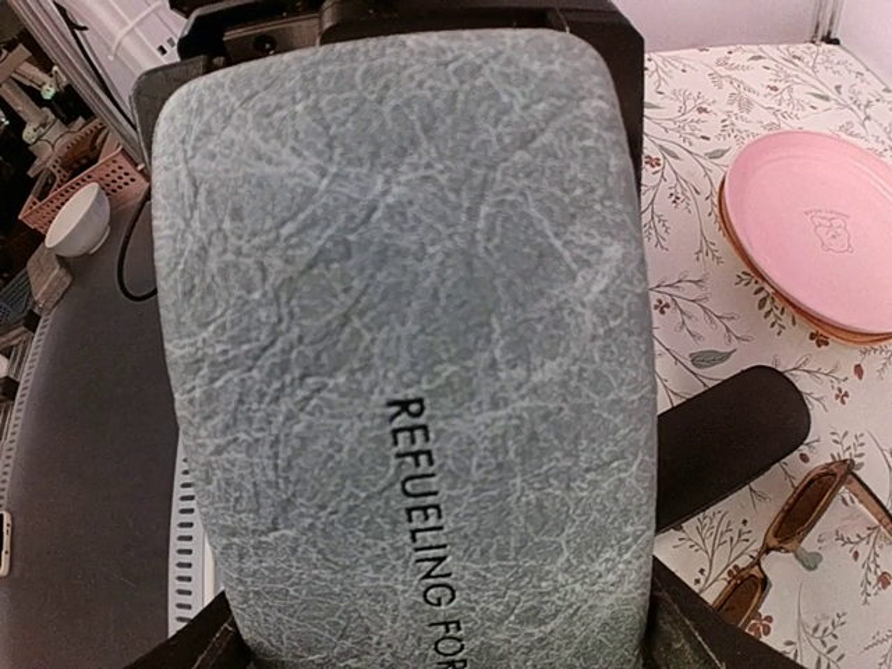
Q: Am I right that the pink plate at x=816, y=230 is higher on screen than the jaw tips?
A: Yes
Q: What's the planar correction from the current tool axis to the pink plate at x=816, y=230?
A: Right: 29 cm, up: 4 cm
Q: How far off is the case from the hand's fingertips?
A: About 7 cm
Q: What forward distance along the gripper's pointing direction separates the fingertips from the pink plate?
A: About 23 cm
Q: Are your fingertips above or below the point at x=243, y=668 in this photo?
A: Above
